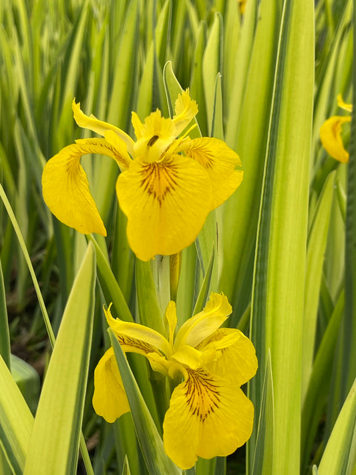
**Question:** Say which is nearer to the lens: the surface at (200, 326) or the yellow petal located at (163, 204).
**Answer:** It's the yellow petal located at (163, 204).

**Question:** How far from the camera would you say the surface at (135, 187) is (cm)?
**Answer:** I'd estimate 32.2 centimetres.

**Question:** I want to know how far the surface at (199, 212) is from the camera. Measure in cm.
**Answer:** I'd estimate 32.2 centimetres.

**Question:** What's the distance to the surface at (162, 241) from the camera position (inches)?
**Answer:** Estimated at 12.6 inches.

